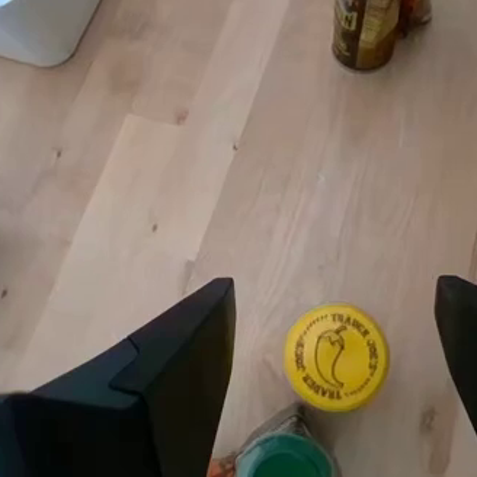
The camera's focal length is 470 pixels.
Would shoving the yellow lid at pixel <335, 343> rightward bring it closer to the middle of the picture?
no
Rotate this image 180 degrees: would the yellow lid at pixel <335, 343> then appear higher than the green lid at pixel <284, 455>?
no
